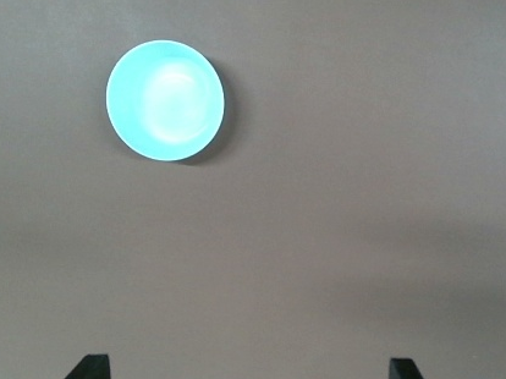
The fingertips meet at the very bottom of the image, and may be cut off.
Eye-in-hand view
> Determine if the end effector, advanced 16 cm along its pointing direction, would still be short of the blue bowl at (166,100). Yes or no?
Yes.
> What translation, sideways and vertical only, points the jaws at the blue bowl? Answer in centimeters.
11.4 cm left / 12.2 cm up.
